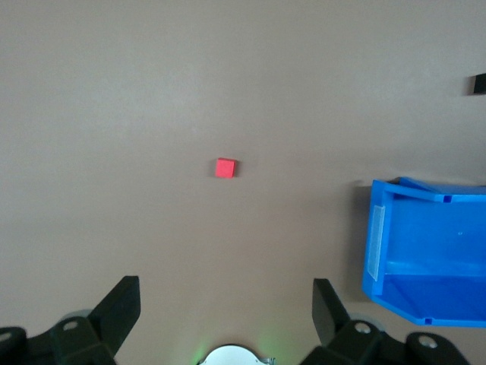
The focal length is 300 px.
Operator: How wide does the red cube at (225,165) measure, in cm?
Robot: It measures about 3.9 centimetres.
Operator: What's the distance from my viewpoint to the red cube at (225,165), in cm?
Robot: 60.5 centimetres, roughly.
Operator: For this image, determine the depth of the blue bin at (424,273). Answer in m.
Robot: 0.657 metres or so.
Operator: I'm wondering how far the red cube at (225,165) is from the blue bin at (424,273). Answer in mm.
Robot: I get 507 millimetres.
